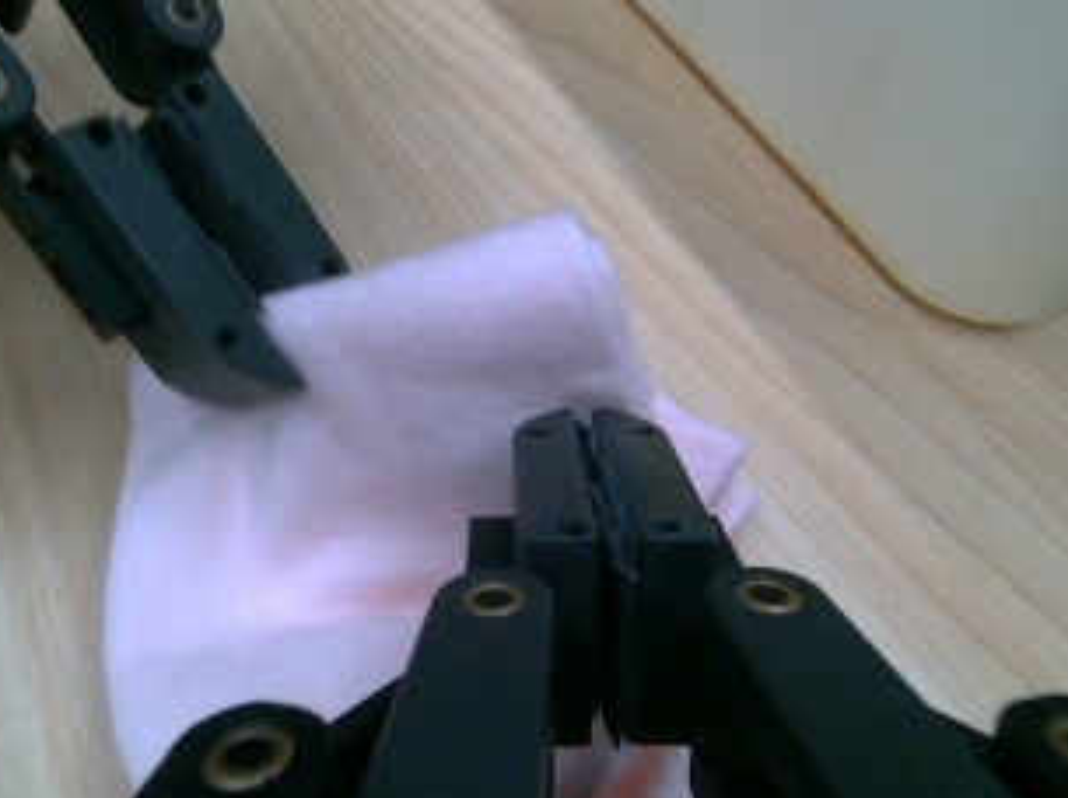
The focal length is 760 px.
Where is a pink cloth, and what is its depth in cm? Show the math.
Location: (302, 498)
Opposite edges: (109, 599), (633, 348)
Size in pixels = √((633 - 109)² + (599 - 348)²) = 581 px
Actual size ≈ 8.0 cm
Distance from the camera = focal length · actual size / size in pixels = 760 · 8.0 / 581 = 10.5 cm
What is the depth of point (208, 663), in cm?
9.9
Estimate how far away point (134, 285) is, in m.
0.09
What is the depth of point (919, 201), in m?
0.16
